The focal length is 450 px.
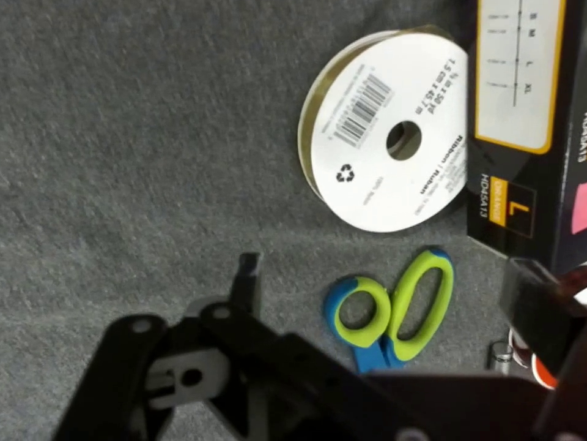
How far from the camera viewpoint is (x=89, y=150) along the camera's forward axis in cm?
20.9

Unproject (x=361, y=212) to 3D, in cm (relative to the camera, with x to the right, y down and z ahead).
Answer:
(3.6, -0.4, 23.5)

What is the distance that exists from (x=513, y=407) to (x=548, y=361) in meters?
0.06

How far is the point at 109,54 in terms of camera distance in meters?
0.20

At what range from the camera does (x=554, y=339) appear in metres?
0.13

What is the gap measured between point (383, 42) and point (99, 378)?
17.6cm

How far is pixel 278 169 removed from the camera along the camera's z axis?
0.773 feet

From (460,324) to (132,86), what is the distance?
0.846 feet

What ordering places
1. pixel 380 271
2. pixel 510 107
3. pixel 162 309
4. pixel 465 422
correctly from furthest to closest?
pixel 380 271 > pixel 162 309 > pixel 510 107 > pixel 465 422

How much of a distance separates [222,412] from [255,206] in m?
0.14

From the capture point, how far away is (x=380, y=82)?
209 millimetres

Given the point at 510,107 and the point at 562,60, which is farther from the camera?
the point at 510,107

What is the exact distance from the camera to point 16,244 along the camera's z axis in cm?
21.8

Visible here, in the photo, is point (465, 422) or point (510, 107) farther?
point (510, 107)

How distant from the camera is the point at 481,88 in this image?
21.2 centimetres

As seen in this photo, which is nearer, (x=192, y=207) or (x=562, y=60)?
(x=562, y=60)

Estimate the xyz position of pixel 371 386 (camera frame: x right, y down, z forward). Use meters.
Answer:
(0.014, 0.030, 0.081)

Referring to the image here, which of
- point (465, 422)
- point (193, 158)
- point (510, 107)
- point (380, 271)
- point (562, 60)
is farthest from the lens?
point (380, 271)

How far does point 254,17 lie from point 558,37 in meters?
0.13

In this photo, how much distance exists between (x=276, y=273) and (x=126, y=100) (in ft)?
0.39

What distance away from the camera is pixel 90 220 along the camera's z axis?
22.2cm

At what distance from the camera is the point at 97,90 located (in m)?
0.20

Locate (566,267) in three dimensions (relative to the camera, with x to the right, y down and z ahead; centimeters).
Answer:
(13.2, 2.3, 21.3)
